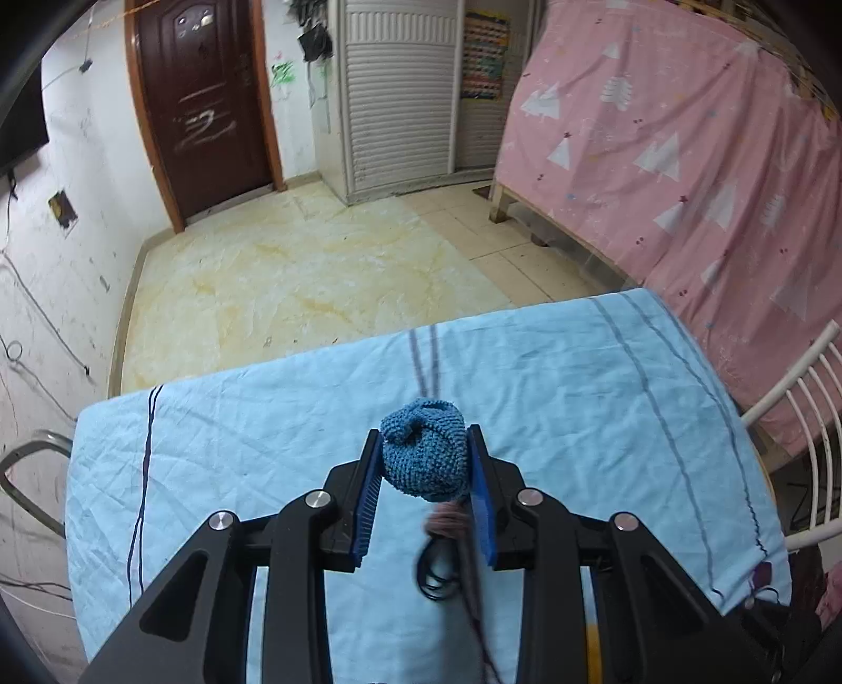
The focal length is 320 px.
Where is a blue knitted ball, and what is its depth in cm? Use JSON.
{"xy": [425, 442], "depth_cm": 10.7}
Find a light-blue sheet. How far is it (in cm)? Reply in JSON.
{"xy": [612, 414], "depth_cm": 19.2}
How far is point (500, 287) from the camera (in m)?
1.394
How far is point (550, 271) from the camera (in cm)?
148.4
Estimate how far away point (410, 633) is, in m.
0.115
